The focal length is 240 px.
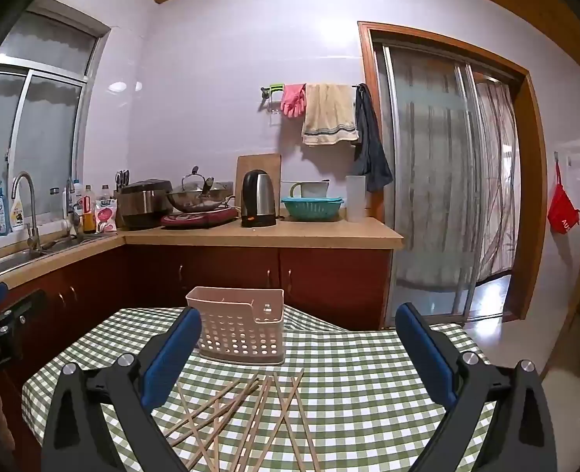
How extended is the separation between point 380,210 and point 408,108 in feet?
2.758

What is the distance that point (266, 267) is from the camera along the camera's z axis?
817 millimetres

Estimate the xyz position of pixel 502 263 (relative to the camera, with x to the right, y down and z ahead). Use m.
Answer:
(1.828, 0.223, 1.434)

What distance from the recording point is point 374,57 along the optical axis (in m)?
1.071

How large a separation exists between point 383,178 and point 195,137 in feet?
3.773

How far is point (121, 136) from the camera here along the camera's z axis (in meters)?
1.338

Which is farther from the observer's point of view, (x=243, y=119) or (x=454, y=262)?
(x=454, y=262)

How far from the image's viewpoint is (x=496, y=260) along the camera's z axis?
1434 mm

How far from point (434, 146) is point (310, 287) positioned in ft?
4.464

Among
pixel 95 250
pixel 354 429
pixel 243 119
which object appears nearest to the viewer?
pixel 354 429

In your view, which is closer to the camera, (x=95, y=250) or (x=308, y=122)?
(x=95, y=250)

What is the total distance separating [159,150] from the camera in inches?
55.16

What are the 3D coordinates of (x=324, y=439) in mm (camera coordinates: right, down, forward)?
(47, 292, 249)

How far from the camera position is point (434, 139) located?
1.358m

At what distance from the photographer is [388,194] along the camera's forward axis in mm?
1314

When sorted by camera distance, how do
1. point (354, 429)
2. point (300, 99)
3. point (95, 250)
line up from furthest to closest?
point (300, 99)
point (95, 250)
point (354, 429)

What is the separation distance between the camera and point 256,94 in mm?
1245

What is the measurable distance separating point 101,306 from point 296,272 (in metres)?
0.828

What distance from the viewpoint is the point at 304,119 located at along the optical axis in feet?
4.025

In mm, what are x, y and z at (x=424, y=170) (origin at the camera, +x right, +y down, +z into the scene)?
(924, -455, 1415)

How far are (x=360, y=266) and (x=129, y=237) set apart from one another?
959 mm

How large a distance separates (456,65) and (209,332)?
2.142 meters

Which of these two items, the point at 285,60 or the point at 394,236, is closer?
the point at 394,236
